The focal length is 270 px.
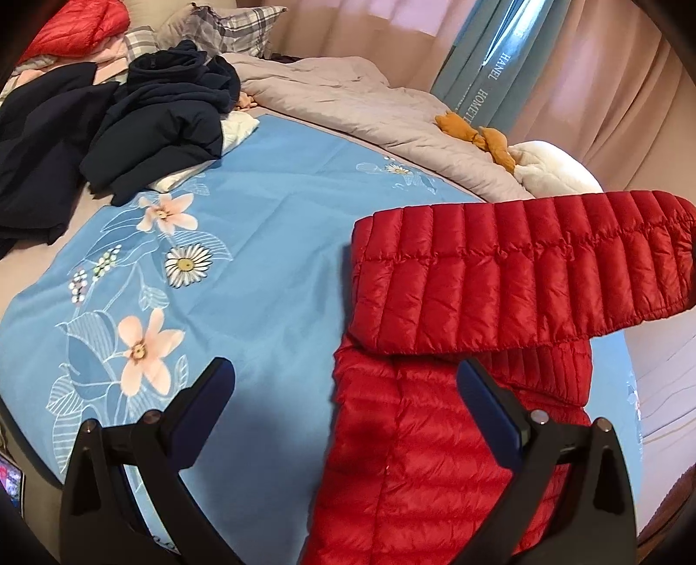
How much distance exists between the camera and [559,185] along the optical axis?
2.035 feet

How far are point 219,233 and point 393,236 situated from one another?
209mm

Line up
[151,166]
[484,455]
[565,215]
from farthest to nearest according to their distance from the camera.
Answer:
[151,166]
[484,455]
[565,215]

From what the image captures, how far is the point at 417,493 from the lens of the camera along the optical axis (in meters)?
0.166

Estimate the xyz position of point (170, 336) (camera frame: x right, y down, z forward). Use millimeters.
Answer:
(-167, 49, 207)

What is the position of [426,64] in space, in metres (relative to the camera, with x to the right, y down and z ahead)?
(0.370, -1.051, 0.908)

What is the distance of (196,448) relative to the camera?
67 millimetres

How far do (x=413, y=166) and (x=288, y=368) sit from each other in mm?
573

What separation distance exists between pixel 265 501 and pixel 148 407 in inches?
4.89

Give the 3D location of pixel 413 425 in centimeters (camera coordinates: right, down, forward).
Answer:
(5.5, 12.0, 19.9)

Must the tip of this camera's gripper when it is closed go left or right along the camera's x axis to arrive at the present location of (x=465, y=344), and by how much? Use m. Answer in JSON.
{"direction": "right", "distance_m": 0.090}

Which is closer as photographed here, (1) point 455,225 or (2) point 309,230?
(1) point 455,225

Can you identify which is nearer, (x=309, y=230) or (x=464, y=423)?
(x=464, y=423)

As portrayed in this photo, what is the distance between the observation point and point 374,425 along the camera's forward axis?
0.635 ft

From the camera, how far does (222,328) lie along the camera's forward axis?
22.9 centimetres

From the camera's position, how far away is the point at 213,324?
0.229 meters

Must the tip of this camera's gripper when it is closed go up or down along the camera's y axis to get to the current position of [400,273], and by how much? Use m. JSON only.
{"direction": "up", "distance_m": 0.045}

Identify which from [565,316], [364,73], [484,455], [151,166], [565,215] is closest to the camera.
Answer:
[565,316]

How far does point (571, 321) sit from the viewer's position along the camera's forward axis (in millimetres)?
143

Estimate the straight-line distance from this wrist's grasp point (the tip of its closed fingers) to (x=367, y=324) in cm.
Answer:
10.8

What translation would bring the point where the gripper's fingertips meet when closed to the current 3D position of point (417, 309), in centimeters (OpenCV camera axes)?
(5.8, -1.4, 8.9)

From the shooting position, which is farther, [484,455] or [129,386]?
[484,455]

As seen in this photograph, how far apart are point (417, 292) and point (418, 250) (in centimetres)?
4.2

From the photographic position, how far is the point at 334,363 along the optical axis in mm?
245

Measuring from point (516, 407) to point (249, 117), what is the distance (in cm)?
61.9

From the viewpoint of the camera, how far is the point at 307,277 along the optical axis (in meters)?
0.300

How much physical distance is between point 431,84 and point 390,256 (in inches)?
48.98
